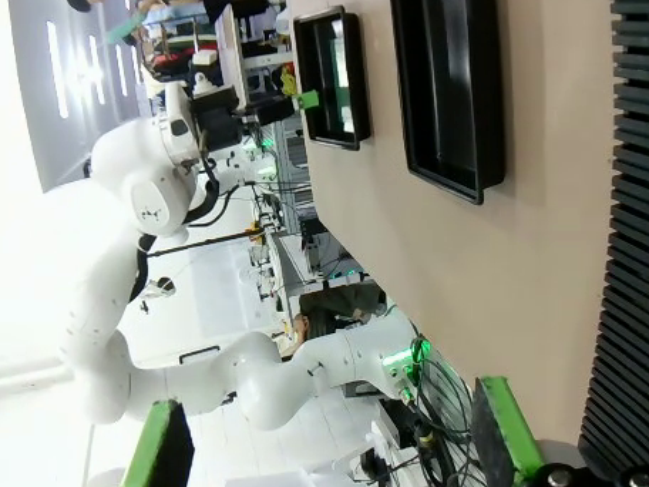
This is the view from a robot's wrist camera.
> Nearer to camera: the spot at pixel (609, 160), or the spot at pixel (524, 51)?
The spot at pixel (609, 160)
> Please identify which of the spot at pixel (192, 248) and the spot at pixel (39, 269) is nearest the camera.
The spot at pixel (192, 248)
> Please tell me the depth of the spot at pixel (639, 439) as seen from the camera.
24.0 cm
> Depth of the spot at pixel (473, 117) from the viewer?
35.2 cm
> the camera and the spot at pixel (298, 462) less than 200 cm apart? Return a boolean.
False
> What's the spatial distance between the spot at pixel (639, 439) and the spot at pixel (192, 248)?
290.8 cm
